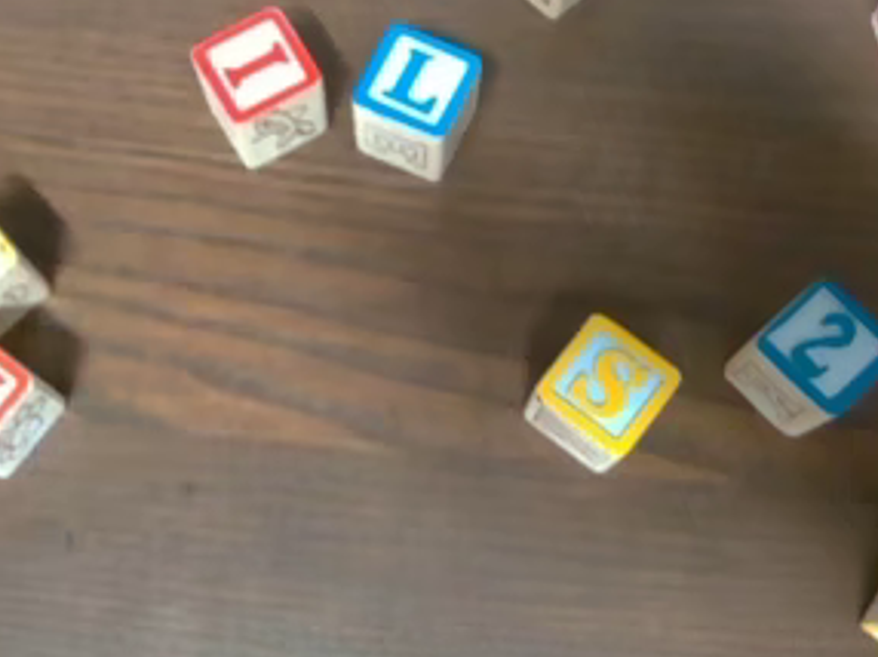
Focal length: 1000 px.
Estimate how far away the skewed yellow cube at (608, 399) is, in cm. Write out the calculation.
Real span ≈ 3.0 cm
Endpoints: (556, 360), (646, 429)
Span in the image = sqrt((646 - 556)^2 + (429 - 360)^2) = 113 px
Distance from the camera = focal length * real span / span in the image = 1000 * 3.0 / 113 = 26.5 cm
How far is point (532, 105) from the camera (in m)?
0.324
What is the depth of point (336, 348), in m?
0.306
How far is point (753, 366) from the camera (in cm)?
27.9
